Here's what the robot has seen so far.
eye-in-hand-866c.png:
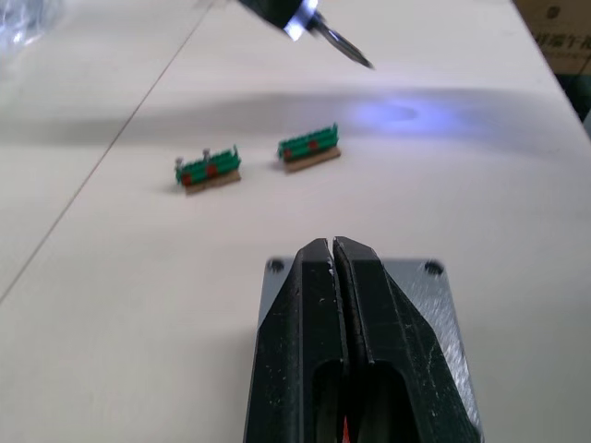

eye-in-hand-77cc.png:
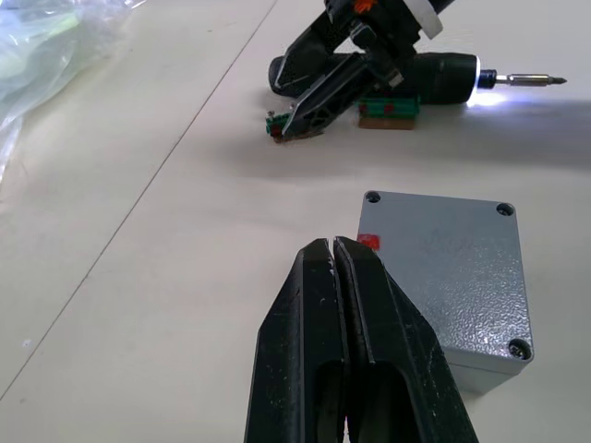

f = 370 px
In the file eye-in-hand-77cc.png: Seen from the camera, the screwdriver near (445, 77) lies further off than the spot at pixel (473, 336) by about 145 millimetres.
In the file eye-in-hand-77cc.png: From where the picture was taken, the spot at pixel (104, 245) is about 269 millimetres away.
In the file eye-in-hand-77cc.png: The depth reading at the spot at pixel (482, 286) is 150 millimetres.
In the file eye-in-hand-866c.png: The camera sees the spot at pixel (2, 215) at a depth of 269 millimetres.
